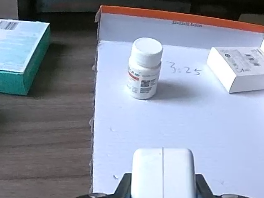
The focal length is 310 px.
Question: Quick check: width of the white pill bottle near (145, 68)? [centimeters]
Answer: 3.2cm

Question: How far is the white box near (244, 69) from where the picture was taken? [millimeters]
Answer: 359mm

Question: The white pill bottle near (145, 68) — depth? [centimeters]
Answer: 30.0cm

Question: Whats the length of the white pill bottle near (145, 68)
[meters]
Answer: 0.065m

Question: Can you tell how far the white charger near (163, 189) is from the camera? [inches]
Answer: 4.8in

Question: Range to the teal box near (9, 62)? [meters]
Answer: 0.287m

